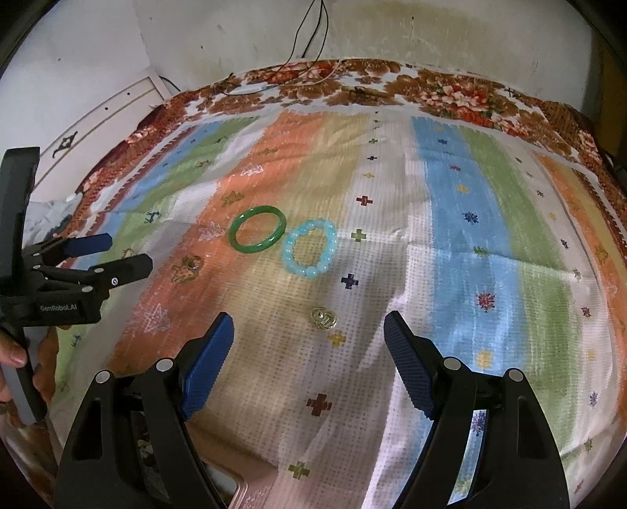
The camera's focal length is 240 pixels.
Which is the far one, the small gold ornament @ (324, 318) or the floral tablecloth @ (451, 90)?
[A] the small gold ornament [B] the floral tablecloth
[B] the floral tablecloth
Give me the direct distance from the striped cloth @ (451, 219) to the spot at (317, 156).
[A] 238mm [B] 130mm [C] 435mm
[A] 238mm
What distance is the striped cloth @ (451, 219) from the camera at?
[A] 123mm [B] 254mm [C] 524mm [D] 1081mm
[B] 254mm
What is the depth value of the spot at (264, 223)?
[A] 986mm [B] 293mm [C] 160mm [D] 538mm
[B] 293mm
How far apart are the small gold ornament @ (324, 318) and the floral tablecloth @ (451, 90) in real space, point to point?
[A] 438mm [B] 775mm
[B] 775mm
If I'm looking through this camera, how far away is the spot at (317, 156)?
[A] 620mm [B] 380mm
[B] 380mm
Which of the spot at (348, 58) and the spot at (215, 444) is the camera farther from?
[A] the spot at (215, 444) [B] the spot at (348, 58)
[B] the spot at (348, 58)
